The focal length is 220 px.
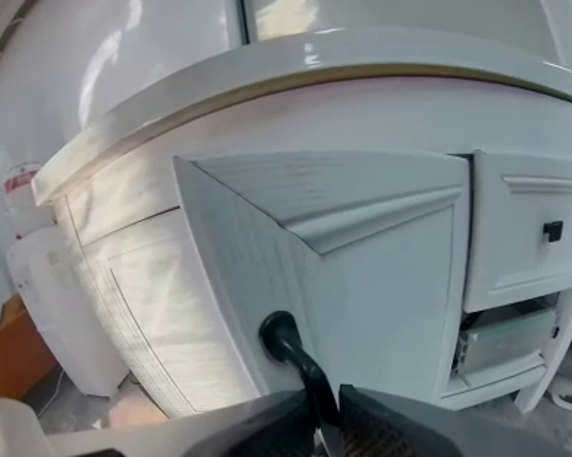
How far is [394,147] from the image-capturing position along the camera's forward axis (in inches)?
8.37

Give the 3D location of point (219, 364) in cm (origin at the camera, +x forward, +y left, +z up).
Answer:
(31.9, 11.8, -21.7)

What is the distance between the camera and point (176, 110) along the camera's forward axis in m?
0.23

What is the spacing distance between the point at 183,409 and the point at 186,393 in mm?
67

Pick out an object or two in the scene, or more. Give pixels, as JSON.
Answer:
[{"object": "small drawer", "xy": [542, 231]}]

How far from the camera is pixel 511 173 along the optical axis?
0.18 m

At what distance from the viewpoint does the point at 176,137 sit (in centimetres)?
25.2

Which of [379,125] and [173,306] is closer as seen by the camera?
[379,125]

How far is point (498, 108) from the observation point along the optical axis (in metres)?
0.18

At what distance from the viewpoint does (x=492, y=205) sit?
0.644 feet

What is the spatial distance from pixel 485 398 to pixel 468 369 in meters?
0.13

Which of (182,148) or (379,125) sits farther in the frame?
(182,148)

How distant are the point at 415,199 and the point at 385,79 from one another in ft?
0.43

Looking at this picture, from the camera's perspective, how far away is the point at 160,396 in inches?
14.40

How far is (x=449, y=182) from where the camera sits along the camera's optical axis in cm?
20.0

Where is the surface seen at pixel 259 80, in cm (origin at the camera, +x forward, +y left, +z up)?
(20.9, 3.0, 14.6)

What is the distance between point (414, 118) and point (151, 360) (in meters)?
0.55
